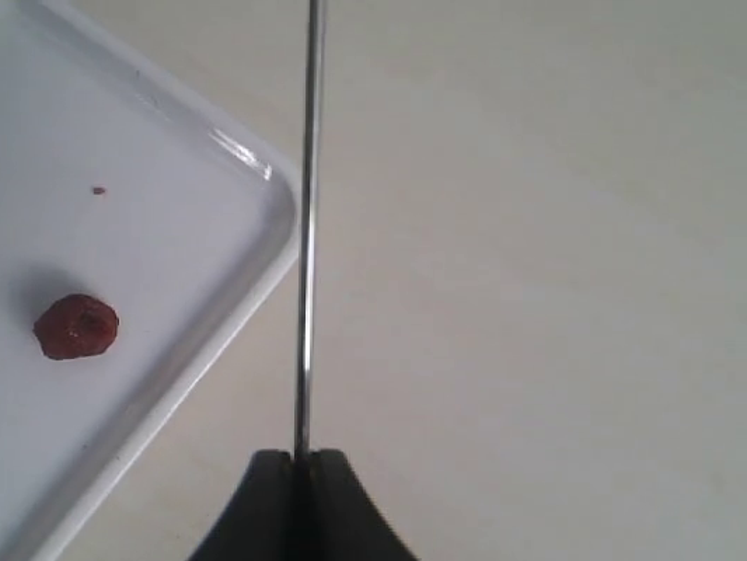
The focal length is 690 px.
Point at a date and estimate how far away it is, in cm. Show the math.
Position in the image: (76, 324)
Edges: (39, 345), (114, 311)
Apparent size = sqrt((114 - 39)^2 + (345 - 311)^2) = 82 px
Physical size: about 2.8 cm
Depth = focal length * physical size / apparent size = 690 * 2.8 / 82 = 23.6 cm
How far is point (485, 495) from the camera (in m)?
0.242
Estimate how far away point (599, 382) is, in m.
0.248
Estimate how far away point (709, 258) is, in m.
0.256
